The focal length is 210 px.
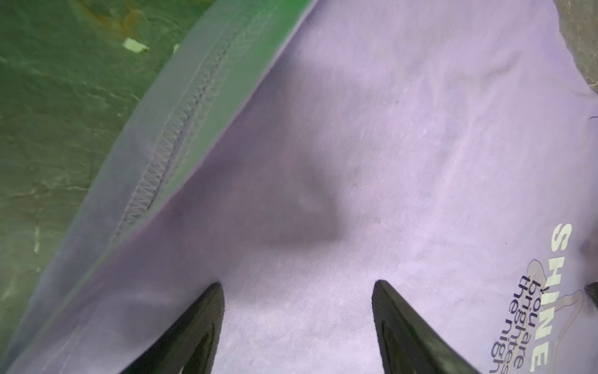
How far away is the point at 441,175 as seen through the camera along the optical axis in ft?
0.428

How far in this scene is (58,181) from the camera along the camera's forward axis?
0.074 m

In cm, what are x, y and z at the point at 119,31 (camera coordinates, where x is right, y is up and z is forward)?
(-6.5, 5.0, 7.6)

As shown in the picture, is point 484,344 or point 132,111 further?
point 484,344

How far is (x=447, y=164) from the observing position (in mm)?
131

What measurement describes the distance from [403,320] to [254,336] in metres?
0.075

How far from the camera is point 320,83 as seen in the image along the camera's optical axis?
99 millimetres

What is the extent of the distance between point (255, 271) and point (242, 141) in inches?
2.30

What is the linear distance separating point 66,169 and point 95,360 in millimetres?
70

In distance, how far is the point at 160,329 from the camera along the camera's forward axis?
8.9cm

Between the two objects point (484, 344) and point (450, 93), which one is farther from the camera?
point (484, 344)

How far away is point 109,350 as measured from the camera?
8.3cm

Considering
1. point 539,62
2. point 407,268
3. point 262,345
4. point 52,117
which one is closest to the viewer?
point 52,117

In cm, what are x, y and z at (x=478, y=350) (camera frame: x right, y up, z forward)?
(14.8, -13.1, 17.2)

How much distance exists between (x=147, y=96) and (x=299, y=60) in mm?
64

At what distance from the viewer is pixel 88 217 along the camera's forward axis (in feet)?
0.253

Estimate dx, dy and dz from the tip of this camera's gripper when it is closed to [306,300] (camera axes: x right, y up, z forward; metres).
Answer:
(0.005, -0.010, 0.019)

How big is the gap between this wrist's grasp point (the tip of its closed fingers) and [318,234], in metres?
0.031

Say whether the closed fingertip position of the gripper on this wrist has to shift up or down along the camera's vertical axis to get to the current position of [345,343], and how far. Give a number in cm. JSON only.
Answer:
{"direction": "down", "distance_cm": 4.0}

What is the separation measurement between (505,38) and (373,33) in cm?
10.7

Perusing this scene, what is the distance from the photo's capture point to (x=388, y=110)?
112 millimetres

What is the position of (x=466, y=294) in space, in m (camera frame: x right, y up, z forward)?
(0.125, -0.080, 0.155)

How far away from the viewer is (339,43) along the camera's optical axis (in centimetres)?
9.9

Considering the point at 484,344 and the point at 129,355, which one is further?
the point at 484,344

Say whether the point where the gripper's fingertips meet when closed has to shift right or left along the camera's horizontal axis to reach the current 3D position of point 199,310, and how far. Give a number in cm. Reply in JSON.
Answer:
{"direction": "left", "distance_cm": 3.6}

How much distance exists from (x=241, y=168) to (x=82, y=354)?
9.0cm

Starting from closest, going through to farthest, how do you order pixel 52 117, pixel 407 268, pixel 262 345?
pixel 52 117 → pixel 262 345 → pixel 407 268
